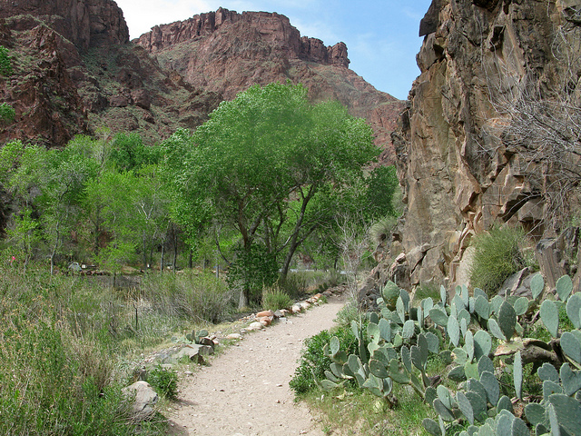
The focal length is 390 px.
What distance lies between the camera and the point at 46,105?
43.0m

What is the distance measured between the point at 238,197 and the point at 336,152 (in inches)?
177

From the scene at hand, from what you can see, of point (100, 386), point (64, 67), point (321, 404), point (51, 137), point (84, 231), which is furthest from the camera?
point (64, 67)

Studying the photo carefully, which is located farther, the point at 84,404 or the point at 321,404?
the point at 321,404

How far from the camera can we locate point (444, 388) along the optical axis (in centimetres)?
314

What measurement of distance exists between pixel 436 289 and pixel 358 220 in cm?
783

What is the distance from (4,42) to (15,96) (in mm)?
10493

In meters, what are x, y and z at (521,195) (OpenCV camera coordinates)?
(4.00, -0.38, 6.76)

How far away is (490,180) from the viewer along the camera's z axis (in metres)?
7.46

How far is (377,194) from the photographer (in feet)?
57.3

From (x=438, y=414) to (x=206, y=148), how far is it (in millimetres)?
11405

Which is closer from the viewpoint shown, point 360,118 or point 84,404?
point 84,404

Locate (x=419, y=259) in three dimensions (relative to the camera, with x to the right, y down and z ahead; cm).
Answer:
(312, 99, 941)

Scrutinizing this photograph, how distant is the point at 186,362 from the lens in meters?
6.29

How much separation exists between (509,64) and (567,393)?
6.61 metres

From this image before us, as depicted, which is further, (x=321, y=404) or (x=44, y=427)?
(x=321, y=404)

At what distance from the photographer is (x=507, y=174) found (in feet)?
23.3

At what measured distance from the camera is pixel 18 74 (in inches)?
1698

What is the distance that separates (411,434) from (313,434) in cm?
117

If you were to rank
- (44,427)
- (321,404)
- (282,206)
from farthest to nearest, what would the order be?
(282,206) → (321,404) → (44,427)

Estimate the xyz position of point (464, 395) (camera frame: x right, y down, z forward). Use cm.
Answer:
(124, 127, 279)

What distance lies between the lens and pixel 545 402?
2.46 meters

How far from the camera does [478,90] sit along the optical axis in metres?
7.91
